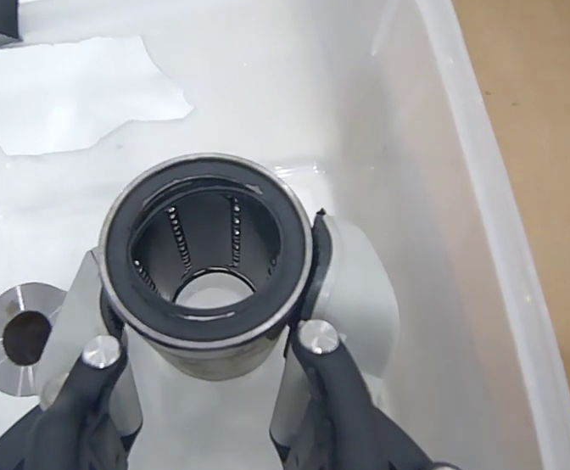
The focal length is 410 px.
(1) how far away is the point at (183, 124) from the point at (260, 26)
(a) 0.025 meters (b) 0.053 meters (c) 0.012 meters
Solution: b
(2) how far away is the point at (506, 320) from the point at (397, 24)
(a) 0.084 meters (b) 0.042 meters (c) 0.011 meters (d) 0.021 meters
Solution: a
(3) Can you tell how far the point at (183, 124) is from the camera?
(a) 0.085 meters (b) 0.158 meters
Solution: b
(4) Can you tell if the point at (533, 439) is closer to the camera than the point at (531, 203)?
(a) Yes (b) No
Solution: a
